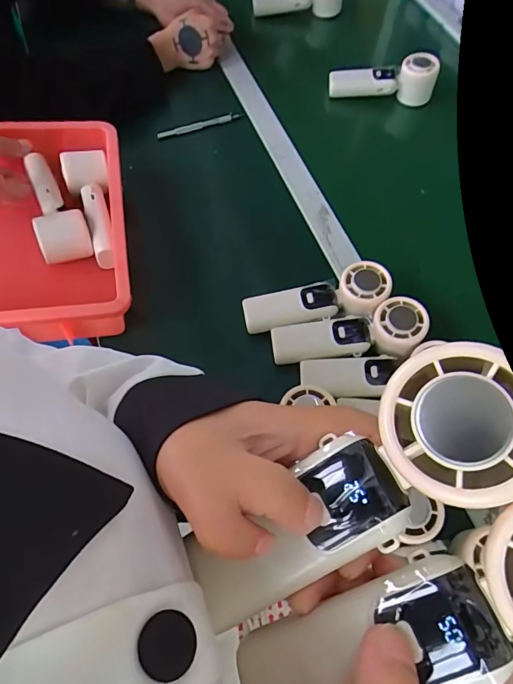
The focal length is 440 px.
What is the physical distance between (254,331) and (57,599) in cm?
39.1

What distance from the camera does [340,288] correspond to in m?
0.494

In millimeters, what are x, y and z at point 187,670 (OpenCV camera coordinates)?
(-22, 104, 138)

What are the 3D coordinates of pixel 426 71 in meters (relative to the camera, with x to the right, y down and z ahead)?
(0.263, -0.418, 0.676)

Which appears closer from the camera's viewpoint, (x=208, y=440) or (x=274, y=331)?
(x=208, y=440)

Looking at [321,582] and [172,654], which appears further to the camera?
[321,582]

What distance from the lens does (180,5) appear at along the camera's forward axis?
28.99 inches

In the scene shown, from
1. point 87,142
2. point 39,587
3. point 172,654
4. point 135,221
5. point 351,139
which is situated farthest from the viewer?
point 351,139

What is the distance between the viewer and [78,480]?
5.67 inches

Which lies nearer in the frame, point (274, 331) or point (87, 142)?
point (274, 331)

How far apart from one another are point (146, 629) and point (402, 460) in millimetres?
101

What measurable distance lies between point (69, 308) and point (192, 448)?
315 millimetres

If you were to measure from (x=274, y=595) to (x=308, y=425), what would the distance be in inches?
2.77

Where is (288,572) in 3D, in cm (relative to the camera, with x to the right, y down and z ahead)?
(1.3, 9.3, 17.5)

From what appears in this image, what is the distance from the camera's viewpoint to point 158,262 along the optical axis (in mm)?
655

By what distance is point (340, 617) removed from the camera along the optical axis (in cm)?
17.3

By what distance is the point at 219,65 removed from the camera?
2.404ft

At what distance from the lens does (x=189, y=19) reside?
68.1cm

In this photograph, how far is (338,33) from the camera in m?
0.902

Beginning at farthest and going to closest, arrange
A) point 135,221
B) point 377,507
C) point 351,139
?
point 351,139 > point 135,221 > point 377,507

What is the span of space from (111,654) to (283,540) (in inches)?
2.58

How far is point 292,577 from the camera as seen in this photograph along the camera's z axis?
176mm

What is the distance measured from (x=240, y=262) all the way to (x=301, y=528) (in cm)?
54.1
